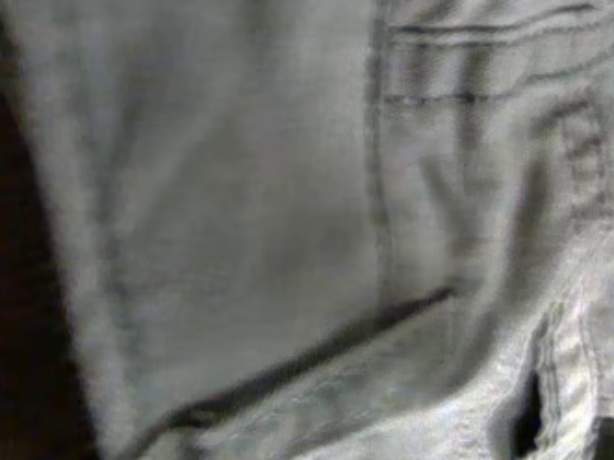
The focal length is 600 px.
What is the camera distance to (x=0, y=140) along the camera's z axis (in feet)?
0.255

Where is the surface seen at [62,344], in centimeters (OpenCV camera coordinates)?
(-3.4, 1.6, 8.8)

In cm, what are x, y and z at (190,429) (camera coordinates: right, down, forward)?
(-1.9, 3.3, 10.2)

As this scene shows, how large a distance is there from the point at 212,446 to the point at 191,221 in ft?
0.130

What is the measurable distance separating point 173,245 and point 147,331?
0.045 ft

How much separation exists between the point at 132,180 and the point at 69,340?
0.024 m

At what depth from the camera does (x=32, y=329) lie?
0.085 m

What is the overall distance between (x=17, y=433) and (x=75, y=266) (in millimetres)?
24

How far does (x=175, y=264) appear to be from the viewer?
0.314ft

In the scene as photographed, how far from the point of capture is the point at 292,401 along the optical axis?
0.382 feet

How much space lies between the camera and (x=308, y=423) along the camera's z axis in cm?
12.0

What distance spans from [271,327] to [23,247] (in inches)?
1.75

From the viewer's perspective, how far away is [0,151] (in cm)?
7.8

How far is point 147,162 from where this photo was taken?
89 millimetres

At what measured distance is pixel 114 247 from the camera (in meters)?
0.089

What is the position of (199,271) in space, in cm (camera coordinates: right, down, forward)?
(-1.7, 0.7, 9.9)

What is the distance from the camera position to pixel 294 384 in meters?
0.116
